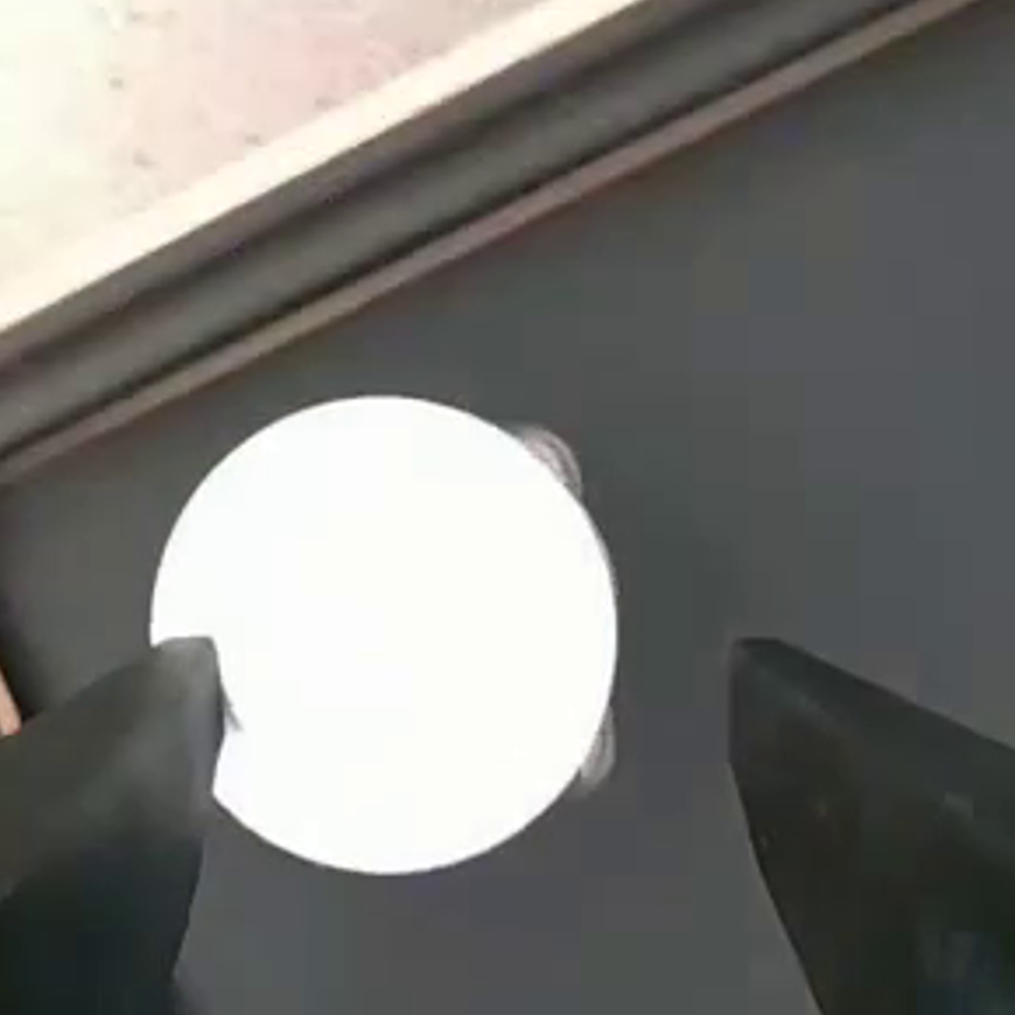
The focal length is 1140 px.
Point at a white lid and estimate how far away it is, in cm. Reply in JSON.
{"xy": [386, 628], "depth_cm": 10.8}
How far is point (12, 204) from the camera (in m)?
1.030
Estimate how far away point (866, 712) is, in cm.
8.5
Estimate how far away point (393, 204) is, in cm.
19.3
